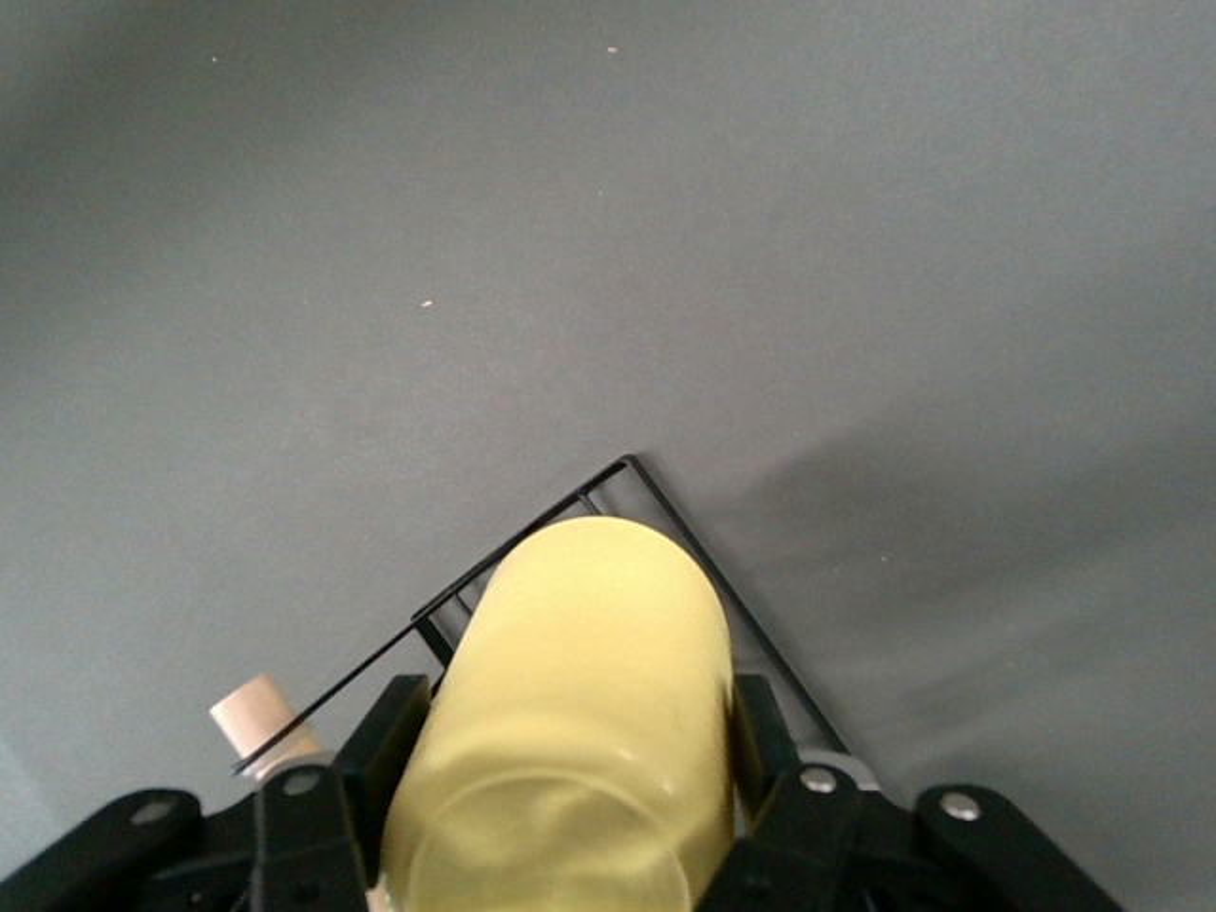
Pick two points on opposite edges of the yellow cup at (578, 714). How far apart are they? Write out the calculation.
Physical size: about 5.8 cm
Edges: (430, 714), (726, 714)
Size in pixels = 726 - 430 = 296 px
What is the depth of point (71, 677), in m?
0.401
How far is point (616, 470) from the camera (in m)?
0.320
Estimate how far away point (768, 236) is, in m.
0.293
